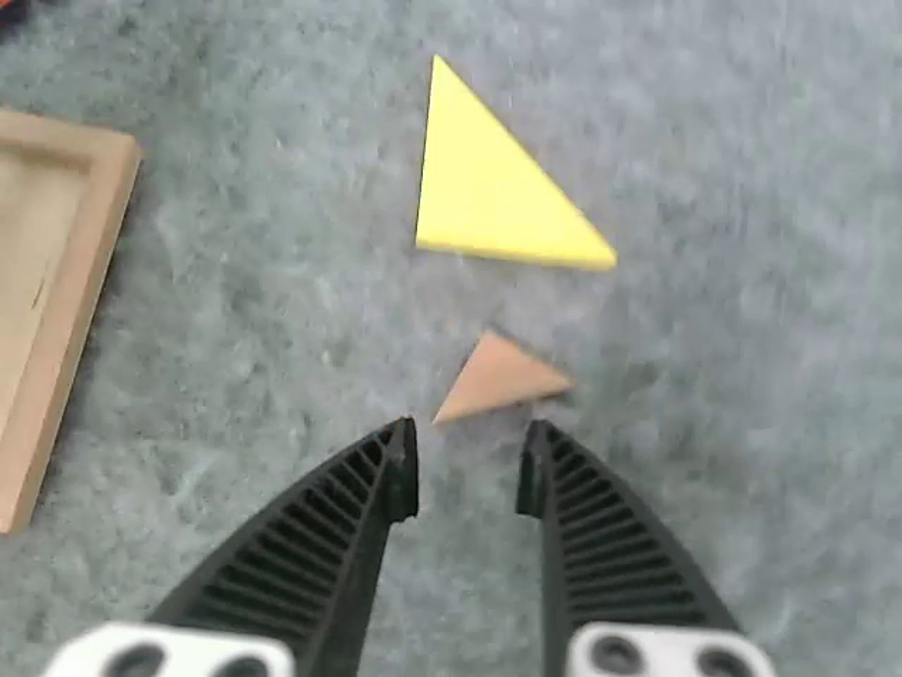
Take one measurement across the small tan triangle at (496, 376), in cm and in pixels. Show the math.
True size ≈ 2.6 cm
Opposite edges: (486, 330), (504, 407)
Apparent size = sqrt((504 - 486)^2 + (407 - 330)^2) = 79 px
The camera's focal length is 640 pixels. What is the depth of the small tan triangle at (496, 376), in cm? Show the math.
Distance from the camera = focal length * true size / apparent size = 640 * 2.6 / 79 = 21.1 cm
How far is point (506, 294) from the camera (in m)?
0.219
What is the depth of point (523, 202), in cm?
22.3
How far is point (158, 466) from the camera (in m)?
0.192
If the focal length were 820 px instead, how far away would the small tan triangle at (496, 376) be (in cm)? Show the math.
Distance from the camera = focal length * true size / apparent size = 820 * 2.6 / 79 = 27.0 cm
